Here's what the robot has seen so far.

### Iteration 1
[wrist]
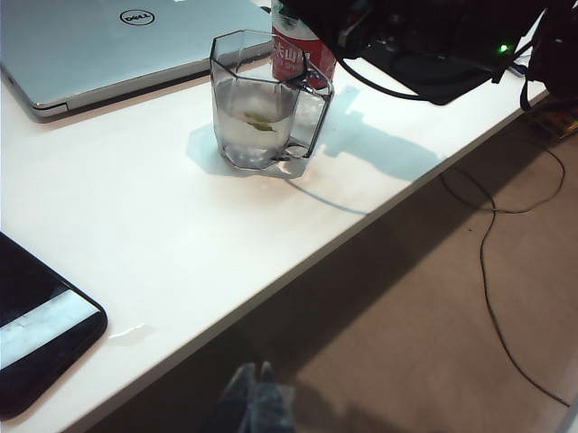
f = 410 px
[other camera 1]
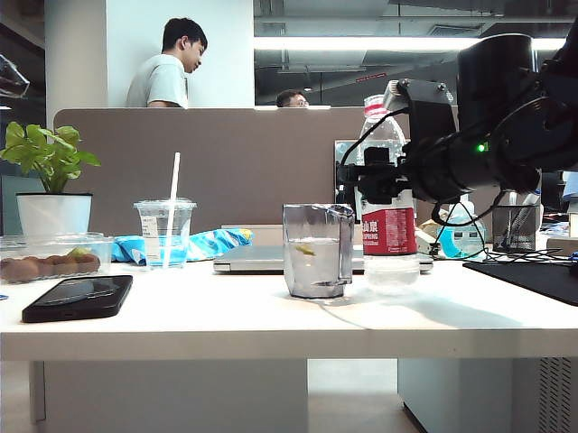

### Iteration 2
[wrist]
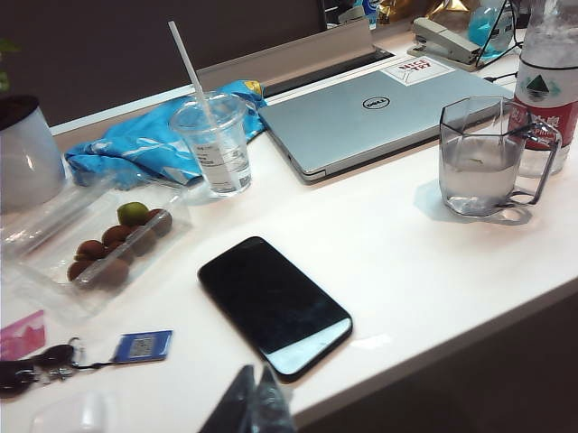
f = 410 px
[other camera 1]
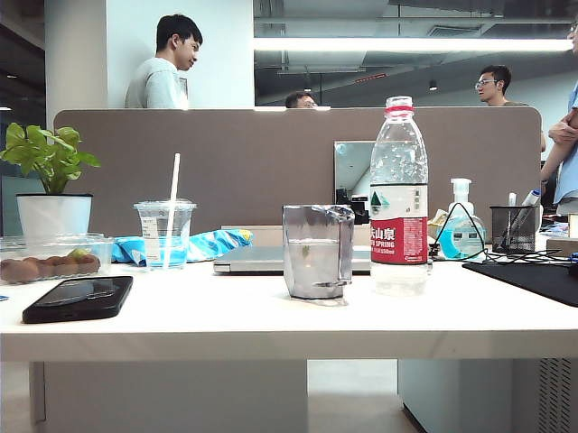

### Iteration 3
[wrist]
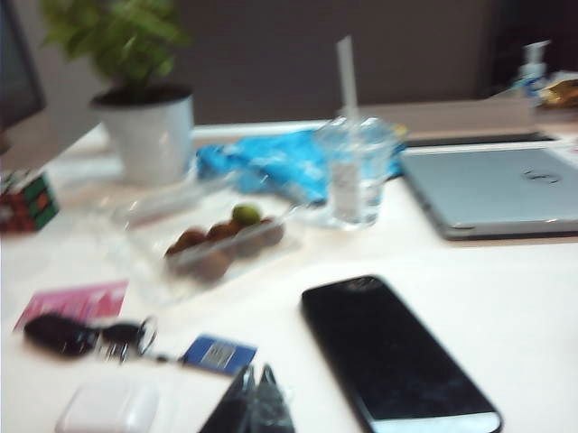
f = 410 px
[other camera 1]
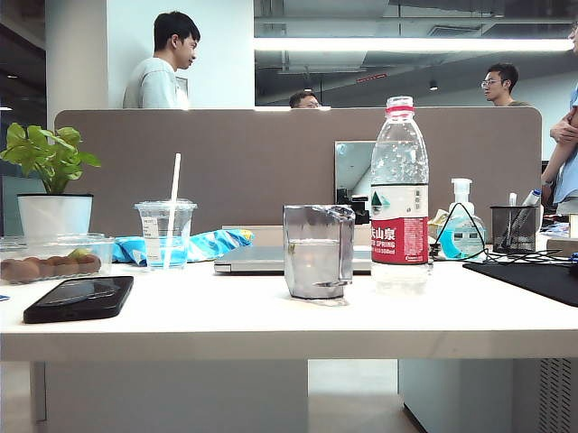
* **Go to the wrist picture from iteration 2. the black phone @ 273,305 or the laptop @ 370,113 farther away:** The laptop
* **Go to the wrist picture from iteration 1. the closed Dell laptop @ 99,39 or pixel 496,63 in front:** Pixel 496,63
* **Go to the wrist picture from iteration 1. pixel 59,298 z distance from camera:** 27.7 centimetres
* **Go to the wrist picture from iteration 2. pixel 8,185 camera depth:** 56.6 centimetres
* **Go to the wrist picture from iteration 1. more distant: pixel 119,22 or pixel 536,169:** Pixel 536,169
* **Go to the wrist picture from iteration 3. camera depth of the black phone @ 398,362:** 29.0 centimetres
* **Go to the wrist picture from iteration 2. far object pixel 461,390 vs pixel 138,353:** Pixel 461,390
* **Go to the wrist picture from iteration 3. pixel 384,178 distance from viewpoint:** 45.8 centimetres
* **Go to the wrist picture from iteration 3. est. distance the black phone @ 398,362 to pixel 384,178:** 22.5 centimetres
